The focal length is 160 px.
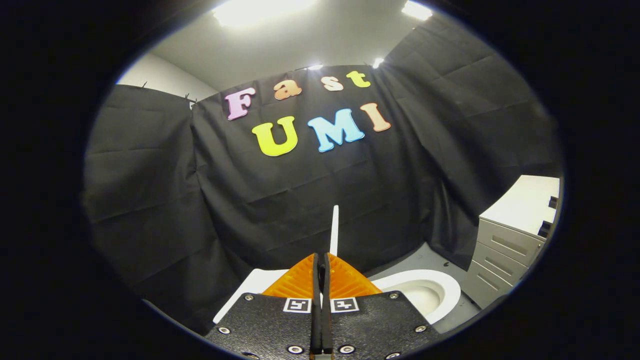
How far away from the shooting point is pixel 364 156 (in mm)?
1159

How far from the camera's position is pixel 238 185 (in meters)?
0.987

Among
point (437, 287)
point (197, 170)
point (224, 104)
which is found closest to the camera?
point (437, 287)

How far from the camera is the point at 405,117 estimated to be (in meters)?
1.131

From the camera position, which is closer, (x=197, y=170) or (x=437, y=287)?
(x=437, y=287)

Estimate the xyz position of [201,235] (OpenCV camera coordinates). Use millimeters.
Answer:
(-719, 325, 714)

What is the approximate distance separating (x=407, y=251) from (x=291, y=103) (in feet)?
5.468

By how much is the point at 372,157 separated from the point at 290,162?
59.4 centimetres

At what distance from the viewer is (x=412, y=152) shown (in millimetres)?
1138

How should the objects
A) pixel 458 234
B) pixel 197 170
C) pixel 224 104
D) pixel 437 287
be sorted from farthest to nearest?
1. pixel 224 104
2. pixel 197 170
3. pixel 458 234
4. pixel 437 287

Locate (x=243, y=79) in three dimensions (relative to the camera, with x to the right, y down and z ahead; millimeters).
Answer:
(-1433, -2150, 2009)

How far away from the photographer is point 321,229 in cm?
106.5

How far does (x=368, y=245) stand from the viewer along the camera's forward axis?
1.078m

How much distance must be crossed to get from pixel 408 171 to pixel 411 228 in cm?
50.9

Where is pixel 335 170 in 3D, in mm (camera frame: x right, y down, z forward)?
(72, -126, 1135)

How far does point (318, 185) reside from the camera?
1112 millimetres

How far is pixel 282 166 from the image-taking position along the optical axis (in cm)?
110.1

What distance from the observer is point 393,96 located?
1.178 meters

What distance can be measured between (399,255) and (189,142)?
74.38 inches

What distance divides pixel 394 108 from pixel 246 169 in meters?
1.299

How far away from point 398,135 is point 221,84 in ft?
9.955

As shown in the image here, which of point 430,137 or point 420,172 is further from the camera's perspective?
point 420,172

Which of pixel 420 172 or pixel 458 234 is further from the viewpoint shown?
pixel 420 172
